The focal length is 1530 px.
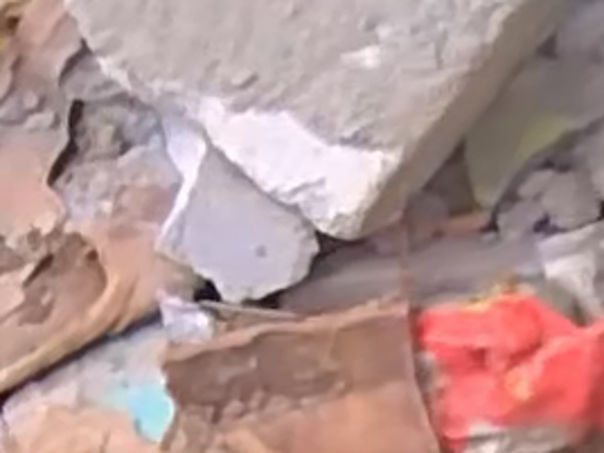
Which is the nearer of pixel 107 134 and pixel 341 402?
pixel 341 402

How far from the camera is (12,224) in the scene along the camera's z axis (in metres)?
0.77

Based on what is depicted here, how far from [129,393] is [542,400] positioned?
19.1 centimetres

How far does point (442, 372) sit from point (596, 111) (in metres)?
0.17

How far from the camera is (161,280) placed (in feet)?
2.43

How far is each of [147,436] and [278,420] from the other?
0.06m

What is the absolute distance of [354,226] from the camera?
0.73m

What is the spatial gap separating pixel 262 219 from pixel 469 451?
14.3 cm

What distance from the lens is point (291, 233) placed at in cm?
73.6

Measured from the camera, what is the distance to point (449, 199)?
2.594 ft

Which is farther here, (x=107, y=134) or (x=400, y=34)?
(x=107, y=134)

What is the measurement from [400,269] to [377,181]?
69 mm

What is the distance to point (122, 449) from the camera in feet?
2.35

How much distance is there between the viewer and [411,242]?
0.78 metres

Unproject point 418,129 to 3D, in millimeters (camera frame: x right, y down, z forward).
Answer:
(50, -43, 692)

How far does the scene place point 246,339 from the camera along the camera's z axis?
0.70 metres

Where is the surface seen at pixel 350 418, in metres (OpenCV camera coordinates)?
(0.022, 0.088, 0.711)

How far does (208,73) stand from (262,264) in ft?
0.31

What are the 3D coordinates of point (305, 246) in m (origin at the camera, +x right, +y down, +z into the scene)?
(0.001, 0.010, 0.738)

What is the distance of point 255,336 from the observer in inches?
27.71
